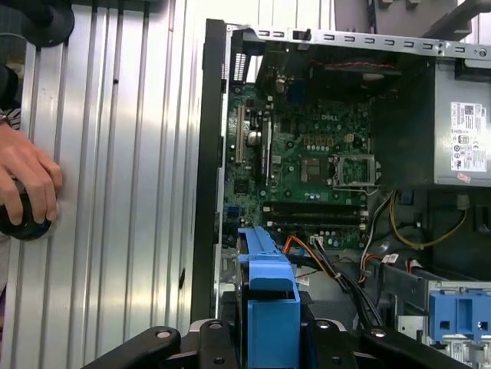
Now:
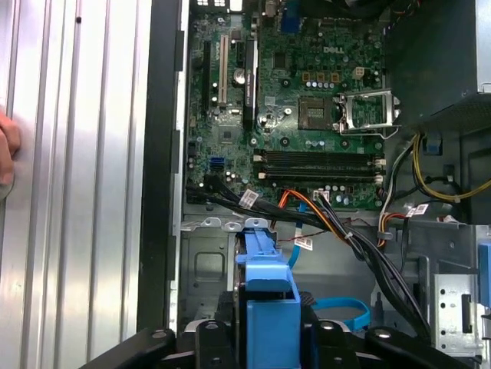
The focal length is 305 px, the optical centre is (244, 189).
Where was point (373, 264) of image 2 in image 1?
[354, 298]
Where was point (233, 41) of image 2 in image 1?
[248, 109]
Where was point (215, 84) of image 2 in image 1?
[232, 146]
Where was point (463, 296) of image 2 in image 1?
[417, 331]
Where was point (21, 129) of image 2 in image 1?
[64, 172]
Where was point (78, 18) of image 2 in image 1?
[116, 80]
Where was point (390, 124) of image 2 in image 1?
[372, 183]
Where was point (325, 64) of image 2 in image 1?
[322, 129]
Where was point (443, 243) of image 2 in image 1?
[407, 287]
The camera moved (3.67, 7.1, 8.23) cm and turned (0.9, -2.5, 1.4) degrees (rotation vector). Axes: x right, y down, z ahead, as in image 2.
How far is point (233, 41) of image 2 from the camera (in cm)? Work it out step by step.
Match in image 1: (248, 109)
Lens distortion: small
Without the rotation = (248, 109) rotated by (-0.9, 2.5, -1.4) degrees = (259, 114)
Parallax in y = 114 - 41 = 73 px
Pixels from centre = 114 - 189 = -75 px
Depth = (focal length * move down - pixels from centre * move ahead) / parallax = (305 * 7.1 - (-75) * 8.23) / 73 = (2165.5 - (-617.25)) / 73 = 2782.75 / 73 = 38.1 cm
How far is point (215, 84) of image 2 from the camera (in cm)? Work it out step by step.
Match in image 1: (232, 146)
Lens distortion: small
Without the rotation = (232, 146) rotated by (-0.9, 2.5, -1.4) degrees = (244, 151)
Parallax in y = 151 - 84 = 67 px
Pixels from centre = 151 - 189 = -38 px
Depth = (focal length * move down - pixels from centre * move ahead) / parallax = (305 * 7.1 - (-38) * 8.23) / 67 = (2165.5 - (-312.74)) / 67 = 2478.24 / 67 = 37.0 cm
